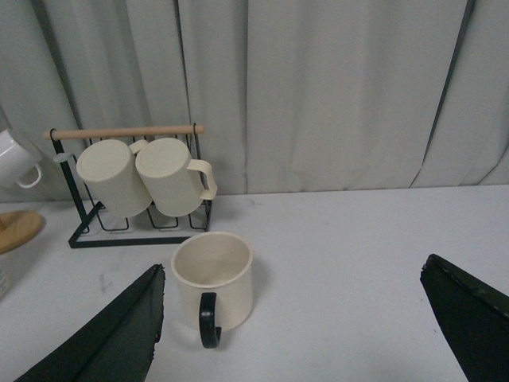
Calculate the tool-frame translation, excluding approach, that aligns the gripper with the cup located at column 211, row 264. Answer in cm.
left by 6.8 centimeters, down by 22.9 centimeters
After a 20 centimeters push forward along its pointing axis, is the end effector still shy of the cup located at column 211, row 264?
yep
